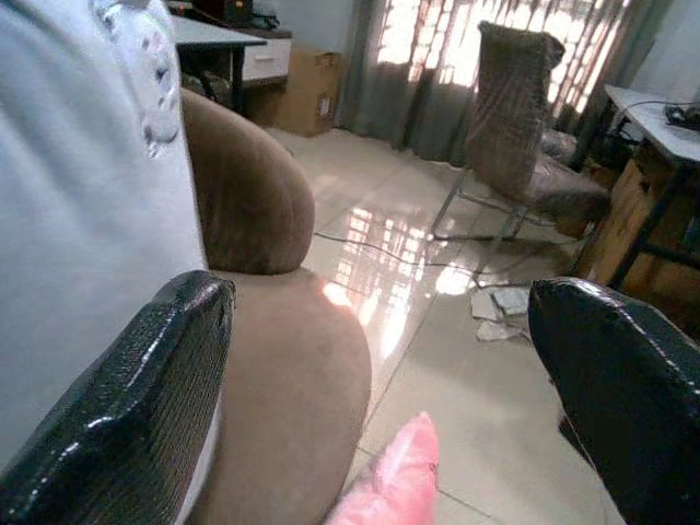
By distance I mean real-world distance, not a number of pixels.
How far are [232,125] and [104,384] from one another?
769 millimetres

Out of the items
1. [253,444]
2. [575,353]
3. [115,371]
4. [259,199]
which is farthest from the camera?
[259,199]

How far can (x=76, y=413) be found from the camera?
0.057 metres

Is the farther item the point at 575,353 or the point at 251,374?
the point at 251,374

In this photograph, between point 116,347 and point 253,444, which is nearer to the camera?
point 116,347

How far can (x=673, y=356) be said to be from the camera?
66mm

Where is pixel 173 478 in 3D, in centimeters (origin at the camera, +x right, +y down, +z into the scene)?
(-2.8, 3.4, 7.0)

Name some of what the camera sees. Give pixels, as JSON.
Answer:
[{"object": "pillow", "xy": [78, 197]}]

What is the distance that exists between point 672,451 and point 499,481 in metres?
1.008

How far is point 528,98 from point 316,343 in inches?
38.57

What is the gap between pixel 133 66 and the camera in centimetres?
23.5

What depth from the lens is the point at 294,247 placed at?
2.760ft

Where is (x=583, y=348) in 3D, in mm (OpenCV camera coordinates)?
(44, 17, 83)

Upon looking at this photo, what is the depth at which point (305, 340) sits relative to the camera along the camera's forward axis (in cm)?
66.6

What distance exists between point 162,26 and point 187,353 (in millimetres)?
265

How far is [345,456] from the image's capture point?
0.586 m

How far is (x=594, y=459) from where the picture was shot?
8.3 cm

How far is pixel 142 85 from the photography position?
241mm
